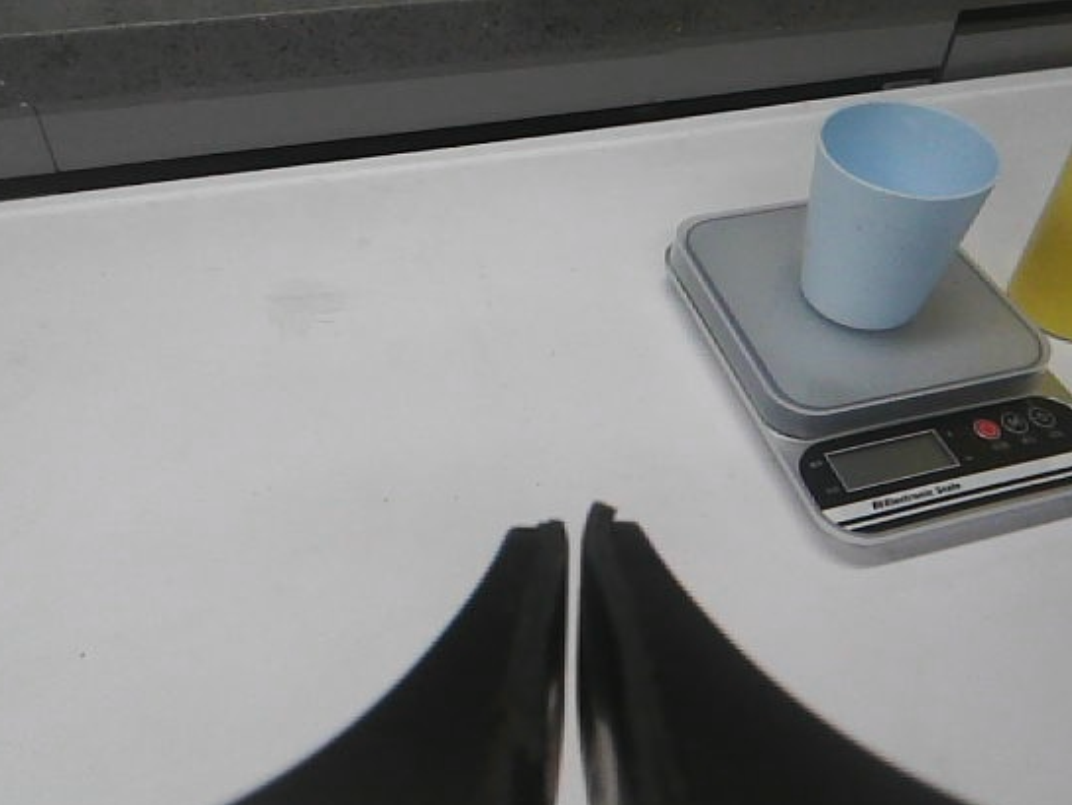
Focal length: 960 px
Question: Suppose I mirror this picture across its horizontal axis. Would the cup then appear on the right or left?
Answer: right

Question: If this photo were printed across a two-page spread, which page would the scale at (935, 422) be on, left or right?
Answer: right

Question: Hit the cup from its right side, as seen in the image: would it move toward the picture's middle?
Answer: yes

